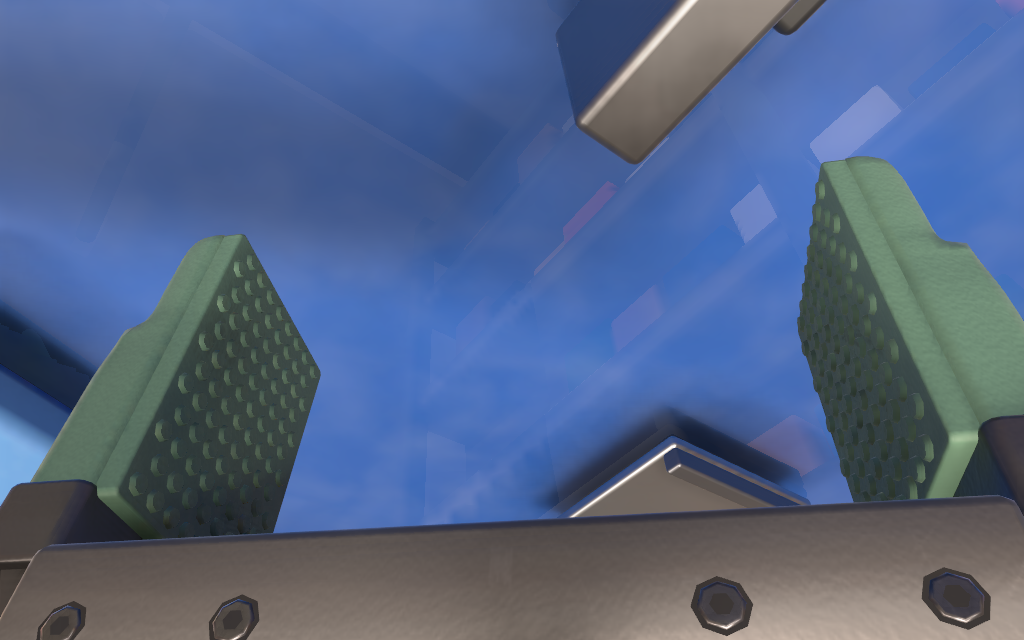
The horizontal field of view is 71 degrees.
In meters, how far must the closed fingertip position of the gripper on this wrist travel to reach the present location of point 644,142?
0.067

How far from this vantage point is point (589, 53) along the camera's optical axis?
0.184 m

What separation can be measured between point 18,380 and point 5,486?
0.178 feet

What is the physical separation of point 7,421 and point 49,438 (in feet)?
0.061

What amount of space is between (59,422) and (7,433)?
2.1cm

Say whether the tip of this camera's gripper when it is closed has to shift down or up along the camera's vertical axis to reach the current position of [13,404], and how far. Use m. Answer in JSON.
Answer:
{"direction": "down", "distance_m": 0.042}

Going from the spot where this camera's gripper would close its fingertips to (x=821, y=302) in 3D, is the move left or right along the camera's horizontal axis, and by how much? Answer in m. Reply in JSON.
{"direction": "right", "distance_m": 0.046}

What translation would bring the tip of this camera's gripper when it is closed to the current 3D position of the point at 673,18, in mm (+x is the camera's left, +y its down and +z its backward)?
(-32, -59, -27)

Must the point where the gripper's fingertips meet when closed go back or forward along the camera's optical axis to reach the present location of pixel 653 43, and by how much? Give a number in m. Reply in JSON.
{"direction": "forward", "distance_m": 0.030}

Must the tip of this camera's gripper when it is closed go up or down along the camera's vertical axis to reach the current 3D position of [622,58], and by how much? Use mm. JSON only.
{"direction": "up", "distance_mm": 54}

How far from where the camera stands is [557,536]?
0.066 metres

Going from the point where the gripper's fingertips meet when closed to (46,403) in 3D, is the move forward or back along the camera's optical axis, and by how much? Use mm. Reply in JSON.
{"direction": "forward", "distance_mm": 188}

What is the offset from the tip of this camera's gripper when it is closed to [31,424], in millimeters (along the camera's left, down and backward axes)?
(210, 52, -179)

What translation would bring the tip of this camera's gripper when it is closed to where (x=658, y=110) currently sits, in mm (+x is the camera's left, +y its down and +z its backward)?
(-31, -43, -41)

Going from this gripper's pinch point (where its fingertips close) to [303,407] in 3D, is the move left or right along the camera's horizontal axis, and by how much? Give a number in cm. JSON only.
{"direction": "left", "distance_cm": 4.4}

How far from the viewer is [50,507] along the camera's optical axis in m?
0.086

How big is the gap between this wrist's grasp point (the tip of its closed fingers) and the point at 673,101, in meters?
0.069

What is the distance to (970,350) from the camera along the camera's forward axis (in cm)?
8.0

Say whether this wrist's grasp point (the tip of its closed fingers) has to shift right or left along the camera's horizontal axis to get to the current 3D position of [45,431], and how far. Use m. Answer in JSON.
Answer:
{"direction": "left", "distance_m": 0.206}

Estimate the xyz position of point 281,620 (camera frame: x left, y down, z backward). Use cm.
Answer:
(2.1, 2.7, -6.5)
